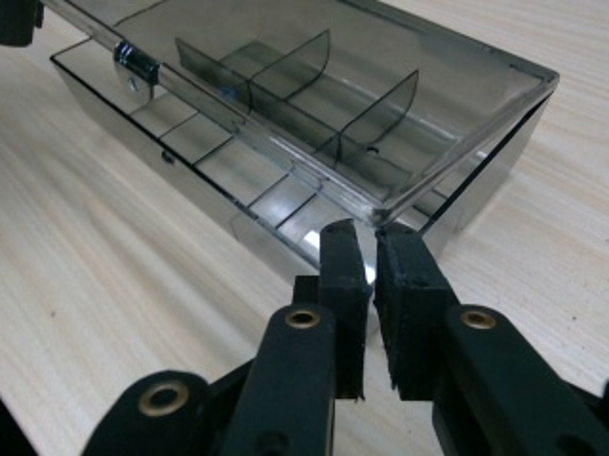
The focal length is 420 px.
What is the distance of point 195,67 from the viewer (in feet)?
0.729

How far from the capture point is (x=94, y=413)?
0.144 m

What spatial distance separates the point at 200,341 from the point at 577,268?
15.0cm

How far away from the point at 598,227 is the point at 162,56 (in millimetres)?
228

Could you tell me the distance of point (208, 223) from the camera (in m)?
0.187

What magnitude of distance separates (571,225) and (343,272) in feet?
0.465

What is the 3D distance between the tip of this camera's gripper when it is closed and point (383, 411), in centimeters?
6.0

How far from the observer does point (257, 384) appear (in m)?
0.055

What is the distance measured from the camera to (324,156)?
0.639 ft

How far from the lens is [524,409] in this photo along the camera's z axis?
0.049m

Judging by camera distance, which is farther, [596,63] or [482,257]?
[596,63]

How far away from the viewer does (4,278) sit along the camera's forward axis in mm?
178

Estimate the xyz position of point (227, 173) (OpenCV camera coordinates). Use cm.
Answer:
(-3.6, -2.6, 20.0)

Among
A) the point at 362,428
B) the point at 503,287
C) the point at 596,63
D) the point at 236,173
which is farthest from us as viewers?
the point at 596,63

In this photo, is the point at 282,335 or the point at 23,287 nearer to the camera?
the point at 282,335

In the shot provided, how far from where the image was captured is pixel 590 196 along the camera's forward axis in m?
0.179

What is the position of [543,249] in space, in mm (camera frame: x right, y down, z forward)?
(99, 9, 165)

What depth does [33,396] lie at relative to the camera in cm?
14.9

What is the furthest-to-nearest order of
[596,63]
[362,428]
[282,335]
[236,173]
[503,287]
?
[596,63]
[236,173]
[503,287]
[362,428]
[282,335]

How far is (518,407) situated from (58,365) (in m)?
0.159

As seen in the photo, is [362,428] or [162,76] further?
[162,76]

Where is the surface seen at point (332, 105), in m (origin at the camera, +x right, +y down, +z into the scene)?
(0.015, -0.067, 0.225)

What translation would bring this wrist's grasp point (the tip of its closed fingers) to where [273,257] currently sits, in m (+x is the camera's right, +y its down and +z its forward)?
(-0.027, 0.004, 0.042)

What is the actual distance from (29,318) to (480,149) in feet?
0.590

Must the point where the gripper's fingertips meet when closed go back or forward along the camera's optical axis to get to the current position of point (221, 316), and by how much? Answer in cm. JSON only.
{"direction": "forward", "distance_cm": 4.8}

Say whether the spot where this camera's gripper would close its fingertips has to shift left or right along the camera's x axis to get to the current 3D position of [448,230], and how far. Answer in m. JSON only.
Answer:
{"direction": "right", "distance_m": 0.036}
